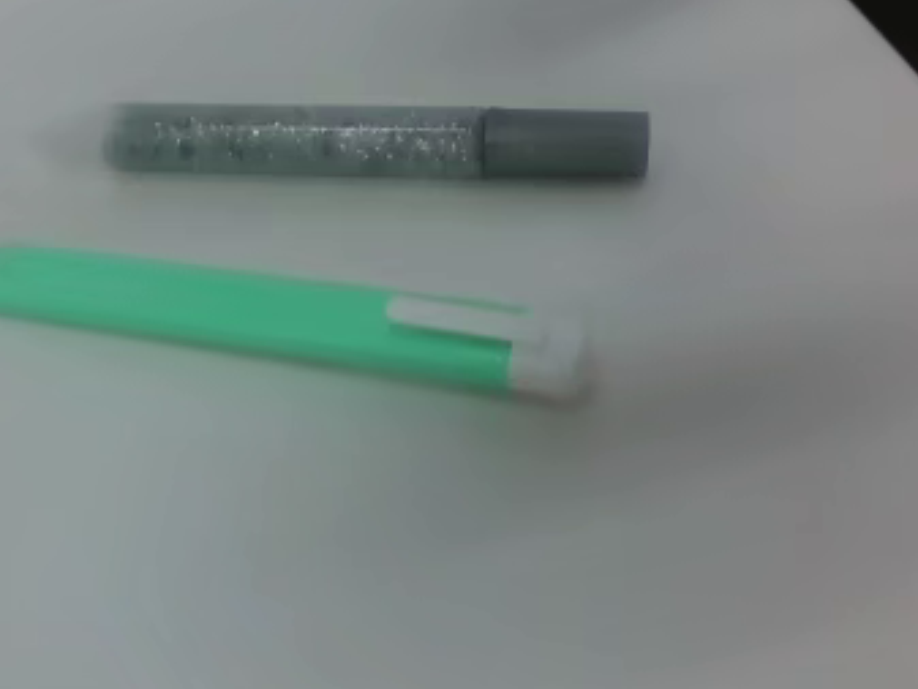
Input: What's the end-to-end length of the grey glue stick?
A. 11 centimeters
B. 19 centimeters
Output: A
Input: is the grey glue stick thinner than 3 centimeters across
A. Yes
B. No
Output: A
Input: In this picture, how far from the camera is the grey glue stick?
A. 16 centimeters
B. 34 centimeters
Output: B
